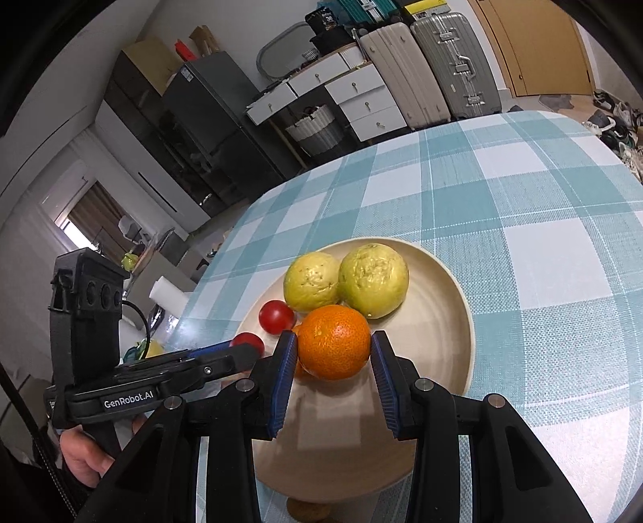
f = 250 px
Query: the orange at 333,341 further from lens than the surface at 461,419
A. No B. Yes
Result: B
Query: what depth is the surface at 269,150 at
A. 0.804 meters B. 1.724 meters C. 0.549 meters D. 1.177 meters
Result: B
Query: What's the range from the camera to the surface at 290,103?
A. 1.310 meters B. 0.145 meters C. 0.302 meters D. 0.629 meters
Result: A
